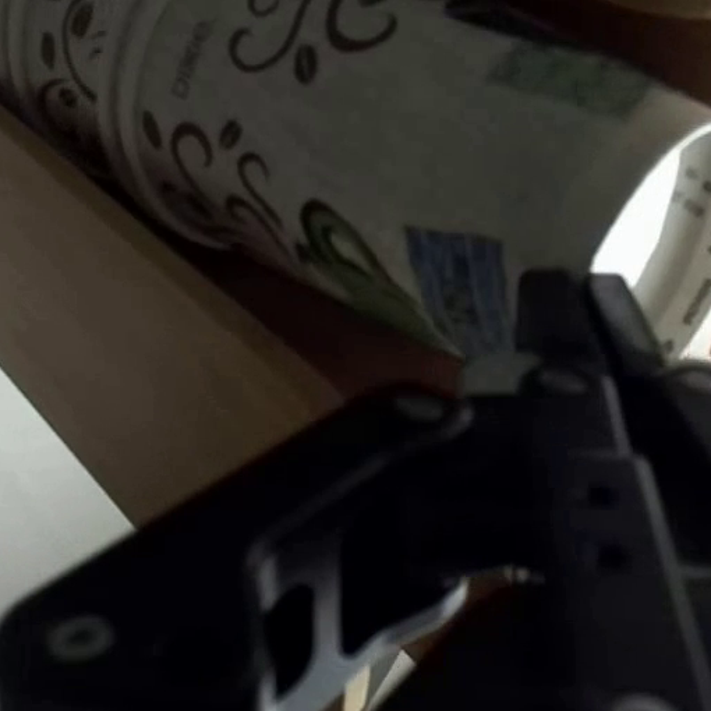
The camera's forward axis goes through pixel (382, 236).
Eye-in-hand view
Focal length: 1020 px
<question>Measured from the camera, what are the coordinates of the white paper cup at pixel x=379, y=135 along x right, y down, z forward? Please use centimetres.</question>
<answer>(-0.1, -1.8, 19.3)</answer>
